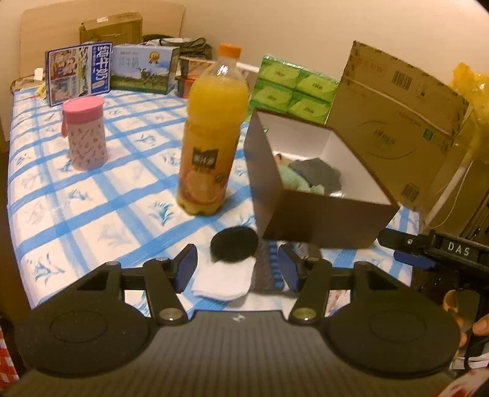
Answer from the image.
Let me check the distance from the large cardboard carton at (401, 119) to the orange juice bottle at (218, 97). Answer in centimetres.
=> 54.7
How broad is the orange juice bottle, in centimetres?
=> 7.9
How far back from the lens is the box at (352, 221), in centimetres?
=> 34.1
